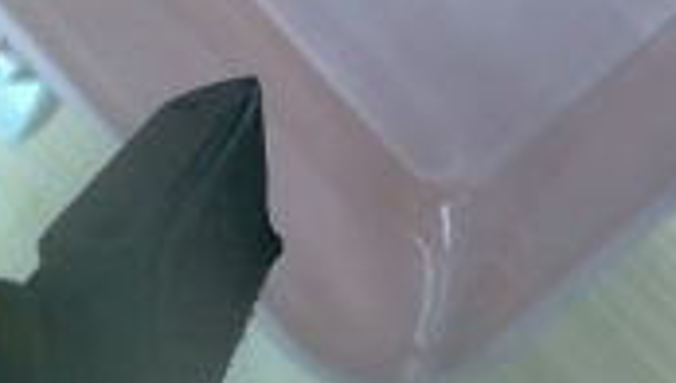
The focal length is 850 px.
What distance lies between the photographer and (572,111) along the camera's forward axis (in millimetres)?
252

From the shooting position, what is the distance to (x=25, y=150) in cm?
29.3

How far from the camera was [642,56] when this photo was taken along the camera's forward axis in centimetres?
24.3

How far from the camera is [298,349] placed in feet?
0.48

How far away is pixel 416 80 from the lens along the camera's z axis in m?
0.26

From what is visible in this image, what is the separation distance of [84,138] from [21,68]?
137 mm

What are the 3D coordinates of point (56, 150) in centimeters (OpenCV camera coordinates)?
(-8.9, -1.4, 29.1)

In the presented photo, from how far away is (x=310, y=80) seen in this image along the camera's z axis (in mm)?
267

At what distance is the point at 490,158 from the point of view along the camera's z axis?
26.2cm

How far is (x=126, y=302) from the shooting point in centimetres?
7.2

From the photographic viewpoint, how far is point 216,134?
90 millimetres

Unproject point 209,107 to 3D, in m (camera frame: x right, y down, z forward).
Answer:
(-0.014, -0.009, 0.095)

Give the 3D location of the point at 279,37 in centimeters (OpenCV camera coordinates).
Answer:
(-1.8, -4.8, 26.5)
